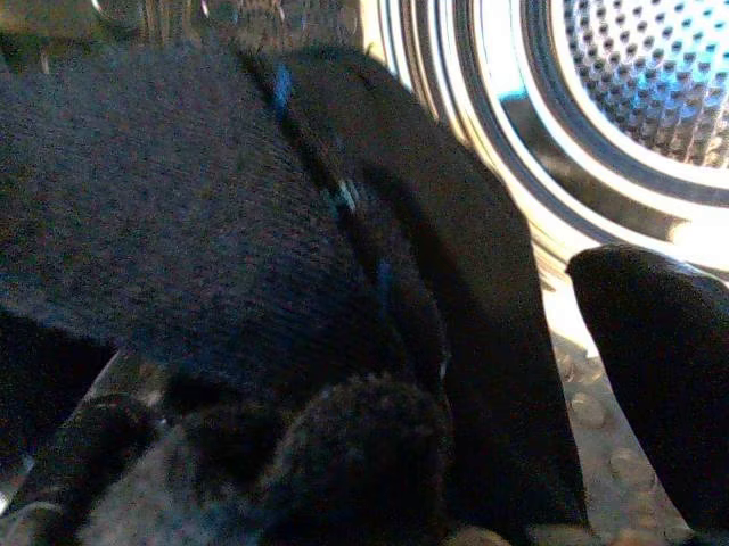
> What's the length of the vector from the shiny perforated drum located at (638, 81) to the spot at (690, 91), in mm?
39 millimetres
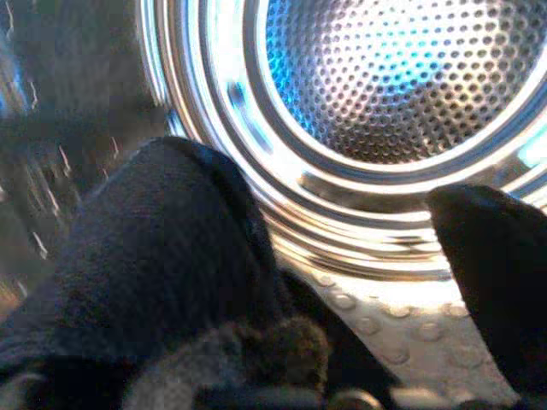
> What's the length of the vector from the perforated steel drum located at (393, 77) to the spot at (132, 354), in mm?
427 millimetres
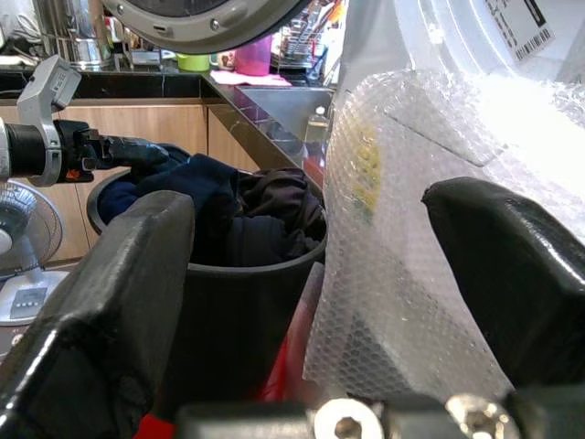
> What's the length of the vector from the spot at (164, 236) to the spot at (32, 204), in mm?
1241 millimetres
